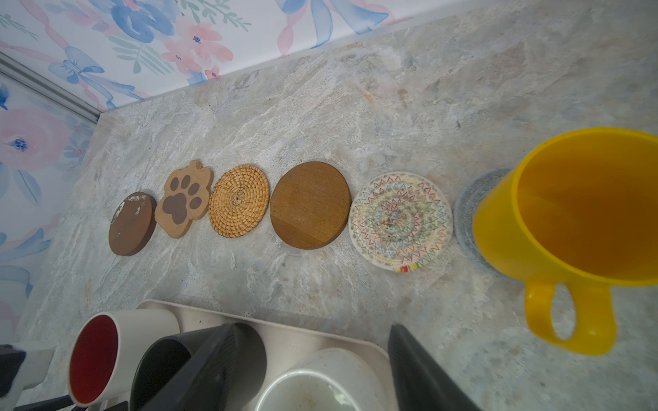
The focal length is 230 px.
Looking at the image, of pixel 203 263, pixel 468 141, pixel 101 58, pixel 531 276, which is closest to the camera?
pixel 531 276

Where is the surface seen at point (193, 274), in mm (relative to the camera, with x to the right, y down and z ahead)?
(-172, 95, 341)

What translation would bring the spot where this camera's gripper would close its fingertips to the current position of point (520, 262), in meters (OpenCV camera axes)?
(0.141, -0.015, 0.059)

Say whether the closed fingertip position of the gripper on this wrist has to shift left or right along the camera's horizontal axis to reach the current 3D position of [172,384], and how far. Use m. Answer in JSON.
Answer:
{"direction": "left", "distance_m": 0.038}

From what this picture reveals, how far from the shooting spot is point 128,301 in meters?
0.375

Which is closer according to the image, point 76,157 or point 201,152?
point 201,152

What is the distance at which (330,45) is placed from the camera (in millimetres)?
384

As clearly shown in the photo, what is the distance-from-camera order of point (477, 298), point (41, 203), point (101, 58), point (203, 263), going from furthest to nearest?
point (41, 203)
point (101, 58)
point (203, 263)
point (477, 298)

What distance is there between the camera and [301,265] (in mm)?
284

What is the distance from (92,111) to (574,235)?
96.5 centimetres

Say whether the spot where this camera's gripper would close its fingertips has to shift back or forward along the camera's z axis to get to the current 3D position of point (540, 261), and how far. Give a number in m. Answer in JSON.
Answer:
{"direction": "forward", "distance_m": 0.038}

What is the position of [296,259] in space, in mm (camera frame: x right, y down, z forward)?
(-18, 64, 289)

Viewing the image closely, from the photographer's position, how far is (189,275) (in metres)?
0.343

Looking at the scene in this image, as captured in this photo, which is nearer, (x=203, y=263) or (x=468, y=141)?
(x=468, y=141)

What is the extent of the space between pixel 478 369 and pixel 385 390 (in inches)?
3.23

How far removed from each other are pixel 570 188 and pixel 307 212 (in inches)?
9.21

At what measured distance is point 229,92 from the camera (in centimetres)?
43.3

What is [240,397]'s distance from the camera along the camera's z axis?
22.5 centimetres

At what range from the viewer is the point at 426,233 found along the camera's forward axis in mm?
237

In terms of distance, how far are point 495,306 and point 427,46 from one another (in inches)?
11.83

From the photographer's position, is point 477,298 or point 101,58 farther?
point 101,58

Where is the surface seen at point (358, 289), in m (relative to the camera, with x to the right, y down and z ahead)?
(0.052, 0.087, 0.252)

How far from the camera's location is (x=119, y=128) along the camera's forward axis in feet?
1.795

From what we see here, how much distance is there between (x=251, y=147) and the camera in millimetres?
373

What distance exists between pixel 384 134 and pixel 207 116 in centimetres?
32.9

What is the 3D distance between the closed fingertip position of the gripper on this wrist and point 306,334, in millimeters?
181

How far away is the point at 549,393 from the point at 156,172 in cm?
58.6
